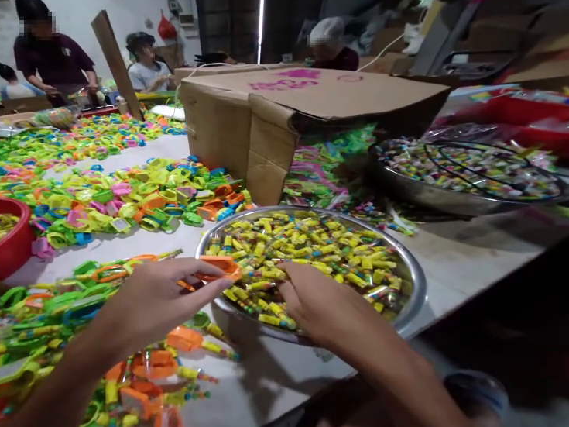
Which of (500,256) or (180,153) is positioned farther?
(180,153)

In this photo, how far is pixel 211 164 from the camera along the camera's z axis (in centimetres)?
75.5

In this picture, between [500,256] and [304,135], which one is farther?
[304,135]

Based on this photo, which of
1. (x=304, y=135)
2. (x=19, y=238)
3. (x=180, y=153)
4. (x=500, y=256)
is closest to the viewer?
(x=19, y=238)

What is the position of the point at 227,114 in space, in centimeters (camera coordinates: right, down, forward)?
(-13.8, -32.2, 58.9)

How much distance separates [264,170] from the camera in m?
0.582

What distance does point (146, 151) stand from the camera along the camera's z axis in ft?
3.345

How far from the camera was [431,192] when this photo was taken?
62.2 centimetres

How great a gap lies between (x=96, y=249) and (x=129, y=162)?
633mm

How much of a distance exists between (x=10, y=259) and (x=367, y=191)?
2.843 ft

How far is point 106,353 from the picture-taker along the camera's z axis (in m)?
0.150

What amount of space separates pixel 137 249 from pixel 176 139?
3.159ft

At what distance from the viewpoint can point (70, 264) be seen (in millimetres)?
422

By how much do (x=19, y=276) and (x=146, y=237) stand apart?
0.958ft

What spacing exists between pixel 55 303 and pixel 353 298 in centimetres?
39.6

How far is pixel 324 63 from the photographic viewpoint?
68.96 inches

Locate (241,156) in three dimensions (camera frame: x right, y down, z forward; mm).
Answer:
(-115, -202, 653)

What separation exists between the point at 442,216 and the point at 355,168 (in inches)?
9.90

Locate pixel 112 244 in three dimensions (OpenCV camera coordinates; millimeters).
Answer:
(-406, 98, 491)

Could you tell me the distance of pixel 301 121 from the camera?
67.7 cm

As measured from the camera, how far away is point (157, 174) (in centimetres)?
62.4

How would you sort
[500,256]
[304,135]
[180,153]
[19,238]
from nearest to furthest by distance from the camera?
[19,238]
[500,256]
[304,135]
[180,153]
